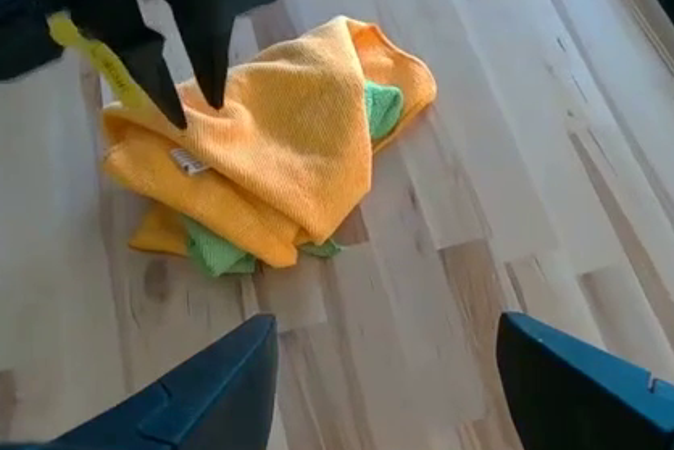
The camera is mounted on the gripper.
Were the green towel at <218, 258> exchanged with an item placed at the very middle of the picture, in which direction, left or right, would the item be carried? left
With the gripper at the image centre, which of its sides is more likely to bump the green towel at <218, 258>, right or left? left
